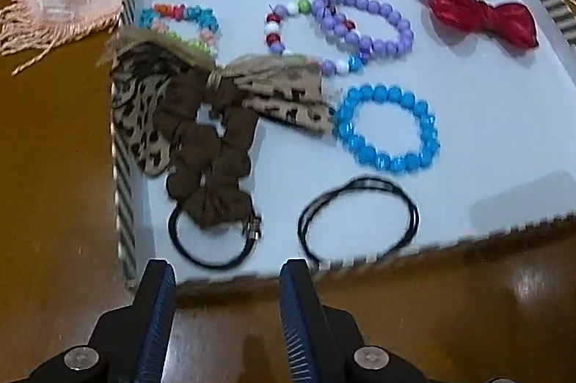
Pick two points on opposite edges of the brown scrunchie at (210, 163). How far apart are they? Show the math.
Real size ≈ 8.3 cm
Edge pixels: (201, 227), (208, 72)
Size in the image = sqrt((208 - 201)^2 + (227 - 72)^2) = 155 px
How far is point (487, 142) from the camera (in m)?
0.247
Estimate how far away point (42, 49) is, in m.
0.307
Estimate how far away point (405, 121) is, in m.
0.256
